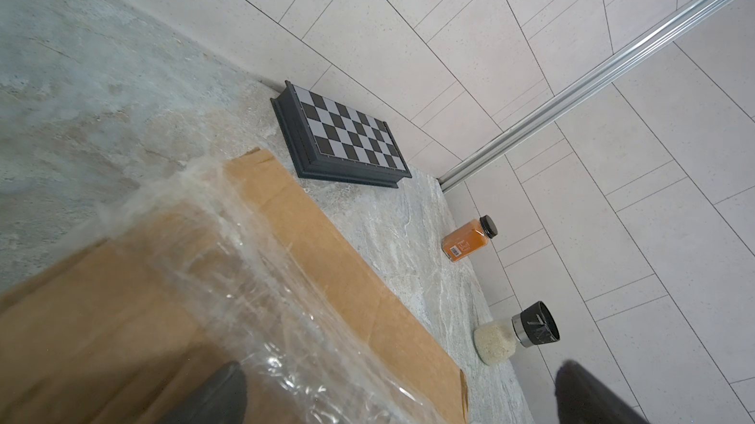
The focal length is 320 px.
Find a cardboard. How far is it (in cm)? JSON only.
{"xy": [86, 351], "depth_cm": 7.6}
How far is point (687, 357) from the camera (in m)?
0.550
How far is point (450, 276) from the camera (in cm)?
62.6
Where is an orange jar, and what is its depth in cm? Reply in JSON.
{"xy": [474, 236], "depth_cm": 62.7}
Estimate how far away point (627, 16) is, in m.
0.606
